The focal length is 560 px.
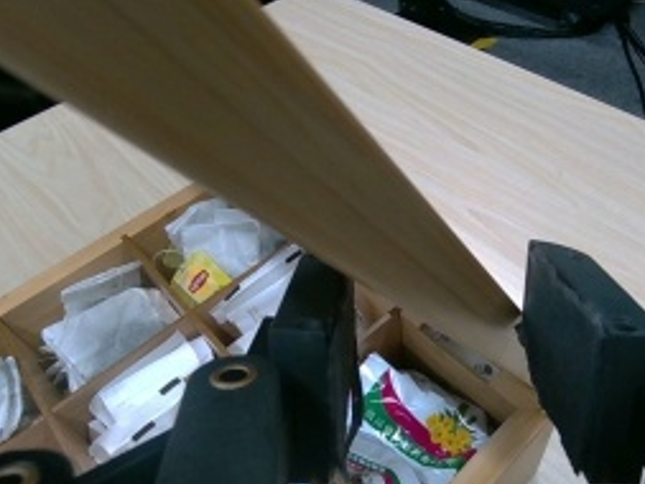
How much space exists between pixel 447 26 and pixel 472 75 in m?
1.320

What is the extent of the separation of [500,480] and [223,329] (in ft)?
0.482

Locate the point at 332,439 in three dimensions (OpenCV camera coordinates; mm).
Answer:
(2, 27, 74)

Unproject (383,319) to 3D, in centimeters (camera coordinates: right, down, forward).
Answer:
(2.8, 3.5, 24.5)

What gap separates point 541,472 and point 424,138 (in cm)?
26.8

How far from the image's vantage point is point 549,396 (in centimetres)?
8.5

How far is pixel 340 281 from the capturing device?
0.285ft

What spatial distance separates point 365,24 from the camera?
577 mm

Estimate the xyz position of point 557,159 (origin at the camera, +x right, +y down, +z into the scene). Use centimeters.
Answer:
(17.7, -6.3, 40.1)

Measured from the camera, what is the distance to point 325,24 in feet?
1.928

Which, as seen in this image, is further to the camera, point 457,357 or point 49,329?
point 49,329

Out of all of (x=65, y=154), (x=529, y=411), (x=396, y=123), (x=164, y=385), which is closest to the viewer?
(x=529, y=411)

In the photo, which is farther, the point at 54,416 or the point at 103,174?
the point at 103,174

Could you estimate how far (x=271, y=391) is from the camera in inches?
2.60

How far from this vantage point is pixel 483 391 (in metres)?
0.222

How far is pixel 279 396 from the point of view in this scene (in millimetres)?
66

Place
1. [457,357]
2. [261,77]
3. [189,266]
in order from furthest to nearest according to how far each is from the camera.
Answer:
[189,266] → [457,357] → [261,77]

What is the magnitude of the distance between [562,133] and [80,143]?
0.407 metres

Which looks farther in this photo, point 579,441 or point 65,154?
point 65,154

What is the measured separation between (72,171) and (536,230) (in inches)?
14.59

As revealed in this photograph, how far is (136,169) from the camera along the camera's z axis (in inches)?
18.49

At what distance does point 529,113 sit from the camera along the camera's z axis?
1.449 ft

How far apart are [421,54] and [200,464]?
1.706ft
